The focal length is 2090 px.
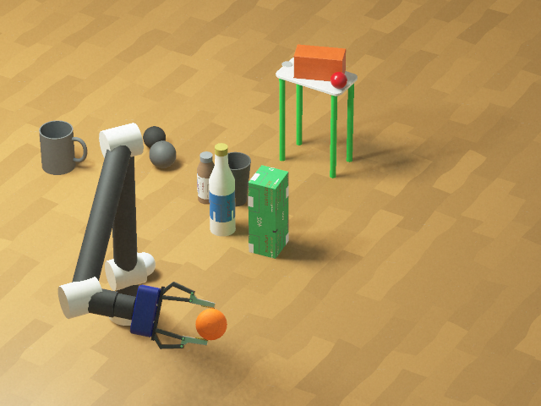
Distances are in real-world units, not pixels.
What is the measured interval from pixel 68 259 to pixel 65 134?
1.387 feet

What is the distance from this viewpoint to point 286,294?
15.361 ft

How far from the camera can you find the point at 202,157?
16.096 ft

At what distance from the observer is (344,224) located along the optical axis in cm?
490.1

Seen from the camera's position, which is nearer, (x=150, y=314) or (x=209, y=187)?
(x=150, y=314)

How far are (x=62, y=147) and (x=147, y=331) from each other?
105.3 centimetres

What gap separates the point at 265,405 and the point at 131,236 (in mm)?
465

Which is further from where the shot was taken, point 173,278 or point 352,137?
point 352,137

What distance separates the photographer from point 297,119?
5132 millimetres

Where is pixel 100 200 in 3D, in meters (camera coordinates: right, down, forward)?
(-0.345, -0.006, 4.231)

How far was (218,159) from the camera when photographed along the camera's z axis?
475.9 centimetres

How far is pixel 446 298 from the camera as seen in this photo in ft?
15.322

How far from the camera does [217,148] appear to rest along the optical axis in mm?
4749

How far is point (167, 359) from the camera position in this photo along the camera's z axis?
14.752ft

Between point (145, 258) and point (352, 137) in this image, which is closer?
point (145, 258)

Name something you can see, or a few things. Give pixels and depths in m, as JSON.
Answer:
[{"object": "ball", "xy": [162, 154], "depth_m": 5.050}]

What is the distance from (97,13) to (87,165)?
741 mm

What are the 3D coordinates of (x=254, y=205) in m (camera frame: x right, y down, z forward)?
(-0.035, 0.005, 4.728)
